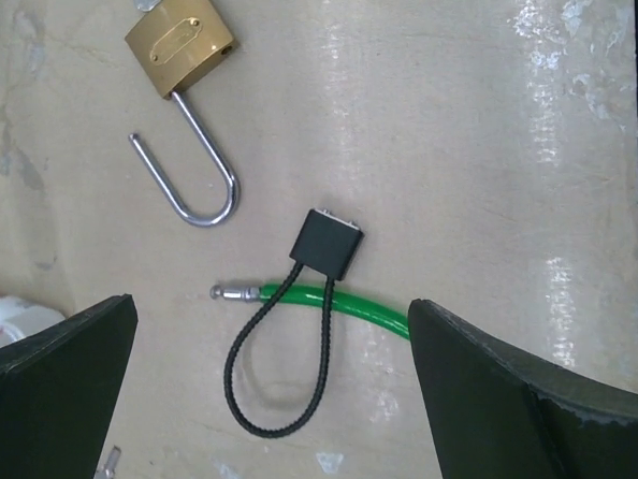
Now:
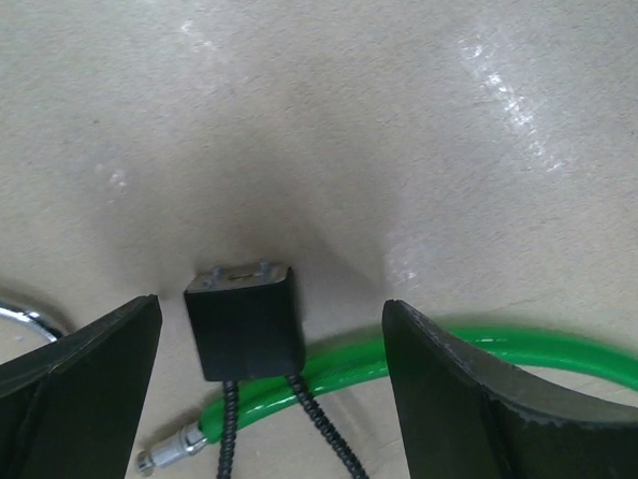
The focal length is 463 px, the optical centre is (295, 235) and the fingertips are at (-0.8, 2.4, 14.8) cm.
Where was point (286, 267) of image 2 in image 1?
[362, 230]
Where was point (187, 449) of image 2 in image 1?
[246, 296]
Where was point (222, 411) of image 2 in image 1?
[278, 286]
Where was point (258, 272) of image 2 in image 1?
[348, 223]
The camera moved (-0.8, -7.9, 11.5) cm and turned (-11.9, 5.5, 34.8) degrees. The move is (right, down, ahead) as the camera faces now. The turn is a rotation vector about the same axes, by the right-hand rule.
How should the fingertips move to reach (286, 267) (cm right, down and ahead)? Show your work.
In image 1: (362, 230)
Lens distortion: small
Without the rotation = (362, 230) rotated by (11.9, -5.5, -34.8) degrees = (277, 113)
Shift in y = 113 - 267 = -154 px
Pixels from centre = 113 - 235 = -122 px
Depth = (focal length * move down - pixels from centre * move ahead) / shift = (463 * (-7.9) - (-122) * 11.5) / (-154) = (-3657.7 - (-1403)) / (-154) = -2254.7 / (-154) = 14.6 cm
Right of the camera = (x - centre x) * depth / focal length = (286 - 295) * 14.6 / 463 = -0.3 cm
Down from the camera = (y - centre y) * depth / focal length = (267 - 235) * 14.6 / 463 = 1.0 cm
From the fingertips = (right, down, depth) - fingertips = (-0.3, 1.0, 14.6) - (-0.8, 2.4, 14.8) = (0.5, -1.4, -0.2) cm
Would the fingertips close on that exact spot? maybe
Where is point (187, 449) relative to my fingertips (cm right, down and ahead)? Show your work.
In image 1: (246, 296)
Lens distortion: small
Without the rotation = (246, 296) rotated by (11.9, -5.5, -34.8) degrees = (219, 236)
Shift in y = 236 - 449 = -213 px
Pixels from centre = 236 - 235 = 1 px
Depth = (focal length * move down - pixels from centre * move ahead) / shift = (463 * (-7.9) - 1 * 11.5) / (-213) = (-3657.7 - 11.5) / (-213) = -3669.2 / (-213) = 17.2 cm
Right of the camera = (x - centre x) * depth / focal length = (187 - 295) * 17.2 / 463 = -4.0 cm
Down from the camera = (y - centre y) * depth / focal length = (449 - 235) * 17.2 / 463 = 7.9 cm
From the fingertips = (right, down, depth) - fingertips = (-4.0, 7.9, 17.2) - (-0.8, 2.4, 14.8) = (-3.2, 5.5, 2.4) cm
Would the fingertips close on that exact spot? no
